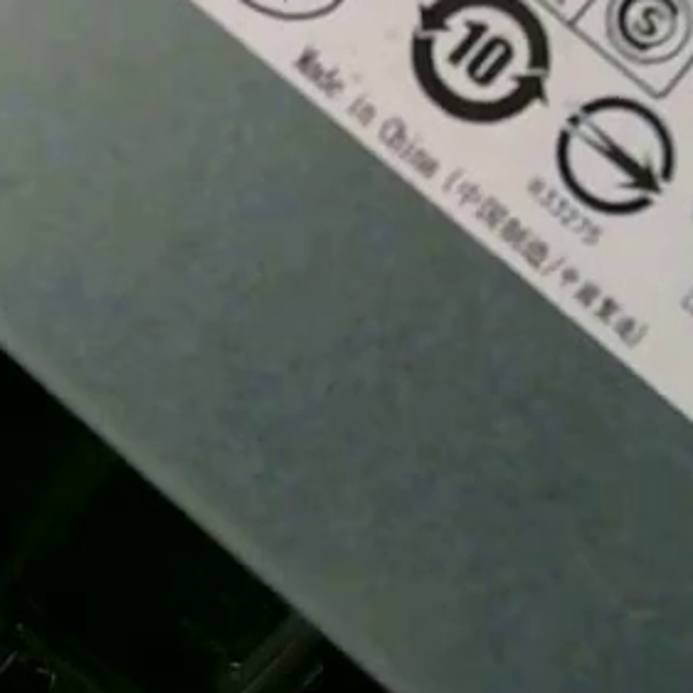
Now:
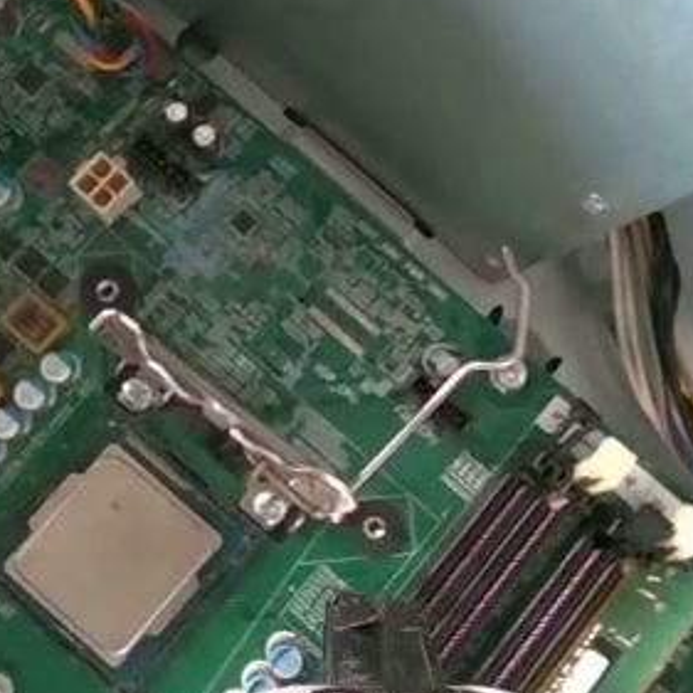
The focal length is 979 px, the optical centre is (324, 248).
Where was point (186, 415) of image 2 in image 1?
[31, 681]
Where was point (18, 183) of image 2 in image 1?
out of view
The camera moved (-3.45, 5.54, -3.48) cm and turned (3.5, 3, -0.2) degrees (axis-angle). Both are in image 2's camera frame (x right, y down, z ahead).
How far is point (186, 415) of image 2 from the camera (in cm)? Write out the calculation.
In image 1: (31, 681)
Lens distortion: small
With the camera's turn undone = (31, 681) rotated by (-3.5, -3, 0.2) degrees = (-37, 762)
Shift in y = 762 - 415 = 347 px
Pixels from centre = 762 - 248 = 514 px
Depth = (focal length × move down - pixels from centre × move ahead) / shift = (979 × 5.54 - 514 × (-3.48)) / 347 = (5423.66 - (-1788.72)) / 347 = 7212.38 / 347 = 20.8 cm
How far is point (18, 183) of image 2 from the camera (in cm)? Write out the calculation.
In image 1: out of view, so can't triangulate
Estimated depth ≈ 21.1 cm
